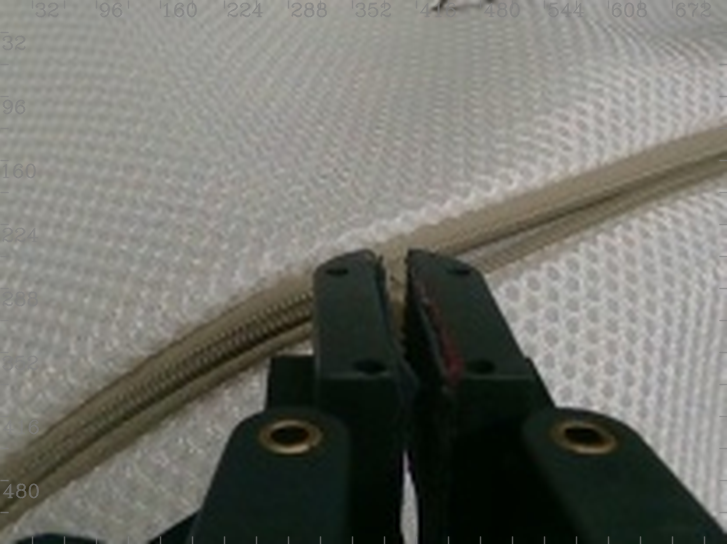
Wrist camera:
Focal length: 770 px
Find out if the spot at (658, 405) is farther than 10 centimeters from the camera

yep

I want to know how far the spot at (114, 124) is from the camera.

about 18.1 centimeters

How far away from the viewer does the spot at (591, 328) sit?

about 16.2 centimeters

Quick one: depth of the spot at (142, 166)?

about 17.0 centimeters

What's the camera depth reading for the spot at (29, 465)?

about 12.9 centimeters

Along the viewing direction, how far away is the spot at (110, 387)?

about 13.2 centimeters

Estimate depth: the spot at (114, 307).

about 14.1 centimeters

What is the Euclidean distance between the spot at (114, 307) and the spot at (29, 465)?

about 3.2 centimeters

